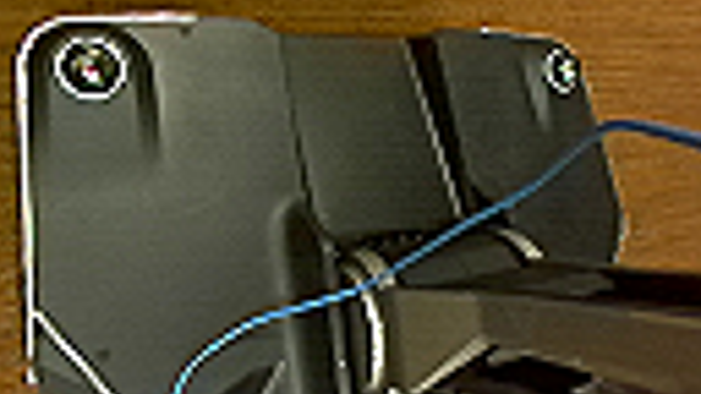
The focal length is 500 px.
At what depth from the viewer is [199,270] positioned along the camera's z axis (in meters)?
0.422

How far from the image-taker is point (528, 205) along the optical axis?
58.2cm

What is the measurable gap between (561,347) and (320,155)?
0.322 m

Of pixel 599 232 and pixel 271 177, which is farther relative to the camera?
pixel 599 232

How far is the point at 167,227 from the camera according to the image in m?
0.421

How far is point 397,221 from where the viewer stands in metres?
0.535

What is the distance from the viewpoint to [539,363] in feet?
1.180

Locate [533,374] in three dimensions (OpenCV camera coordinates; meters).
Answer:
(0.131, 0.127, 0.360)

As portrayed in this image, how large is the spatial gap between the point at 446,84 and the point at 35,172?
0.416 metres

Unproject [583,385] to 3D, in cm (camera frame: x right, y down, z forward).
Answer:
(17.3, 14.0, 37.6)

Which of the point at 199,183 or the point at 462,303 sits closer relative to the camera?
the point at 462,303

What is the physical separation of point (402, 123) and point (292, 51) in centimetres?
14.9

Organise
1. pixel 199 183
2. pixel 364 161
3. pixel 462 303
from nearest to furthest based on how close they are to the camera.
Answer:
pixel 462 303 < pixel 199 183 < pixel 364 161

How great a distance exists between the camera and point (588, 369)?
0.234 meters

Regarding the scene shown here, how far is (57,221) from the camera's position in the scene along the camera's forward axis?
0.394m

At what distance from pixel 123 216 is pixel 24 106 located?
0.381 ft

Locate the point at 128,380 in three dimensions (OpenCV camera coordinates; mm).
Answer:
(-172, 142, 391)

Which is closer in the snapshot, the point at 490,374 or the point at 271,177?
the point at 490,374

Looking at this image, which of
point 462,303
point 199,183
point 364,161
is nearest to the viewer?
point 462,303

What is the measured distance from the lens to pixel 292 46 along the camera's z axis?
21.72 inches

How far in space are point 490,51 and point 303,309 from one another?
15.41 inches

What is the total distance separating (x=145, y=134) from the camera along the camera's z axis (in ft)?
1.406

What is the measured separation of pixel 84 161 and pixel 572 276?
38.4 centimetres
